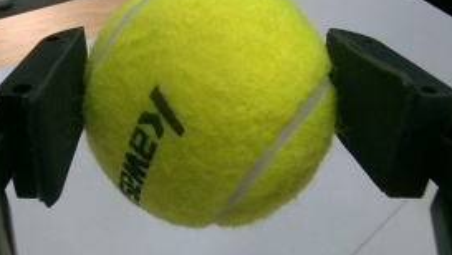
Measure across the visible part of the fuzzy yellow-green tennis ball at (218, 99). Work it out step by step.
Actual size ≈ 5.3 cm
Edges: (85, 99), (335, 99)
Size in pixels = 335 − 85 = 250 px
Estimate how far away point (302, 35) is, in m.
0.071
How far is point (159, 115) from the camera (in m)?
0.063
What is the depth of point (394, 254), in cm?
26.7
